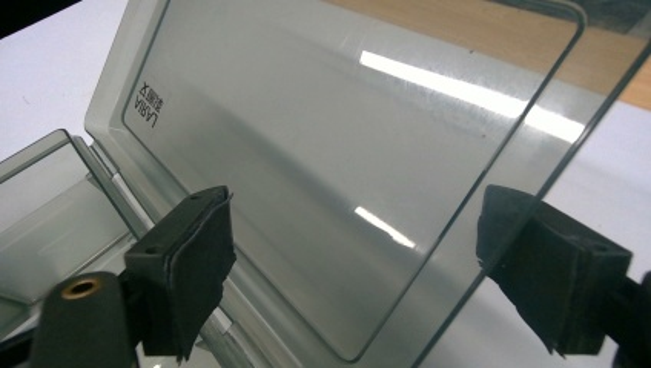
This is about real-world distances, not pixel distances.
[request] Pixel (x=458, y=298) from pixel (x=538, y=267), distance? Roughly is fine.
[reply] 7 centimetres
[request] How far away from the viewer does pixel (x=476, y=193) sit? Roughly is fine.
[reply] 16 centimetres
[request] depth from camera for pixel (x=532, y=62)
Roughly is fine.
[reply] 23 centimetres
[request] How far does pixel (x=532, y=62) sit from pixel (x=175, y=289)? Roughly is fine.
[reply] 26 centimetres
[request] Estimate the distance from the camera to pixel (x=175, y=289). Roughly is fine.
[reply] 6 centimetres
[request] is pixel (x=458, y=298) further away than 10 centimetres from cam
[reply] yes
